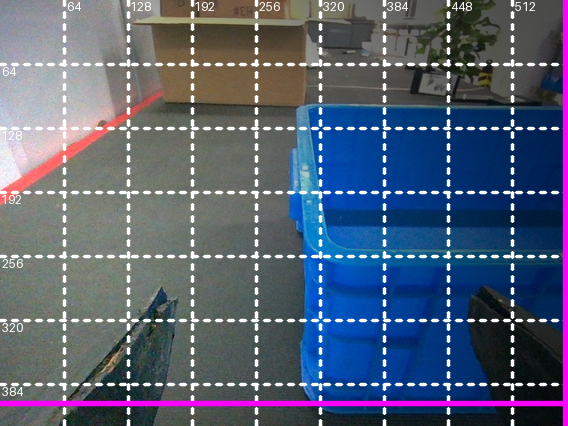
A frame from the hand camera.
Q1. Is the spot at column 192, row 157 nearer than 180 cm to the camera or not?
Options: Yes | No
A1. Yes

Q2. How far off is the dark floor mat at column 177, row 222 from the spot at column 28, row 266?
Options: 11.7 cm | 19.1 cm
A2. 19.1 cm

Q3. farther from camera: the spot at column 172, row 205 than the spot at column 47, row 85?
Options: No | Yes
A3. No

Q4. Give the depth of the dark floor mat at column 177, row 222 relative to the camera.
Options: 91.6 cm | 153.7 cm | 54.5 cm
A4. 54.5 cm

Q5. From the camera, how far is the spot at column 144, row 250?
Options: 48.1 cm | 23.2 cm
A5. 48.1 cm

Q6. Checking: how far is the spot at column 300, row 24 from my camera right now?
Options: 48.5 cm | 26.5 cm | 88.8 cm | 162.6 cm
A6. 88.8 cm

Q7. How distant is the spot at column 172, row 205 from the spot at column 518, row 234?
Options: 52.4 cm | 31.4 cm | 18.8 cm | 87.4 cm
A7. 52.4 cm

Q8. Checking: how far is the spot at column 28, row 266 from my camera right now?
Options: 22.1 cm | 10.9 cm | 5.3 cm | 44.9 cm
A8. 44.9 cm

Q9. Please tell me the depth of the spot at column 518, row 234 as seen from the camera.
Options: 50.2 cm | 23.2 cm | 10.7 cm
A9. 50.2 cm

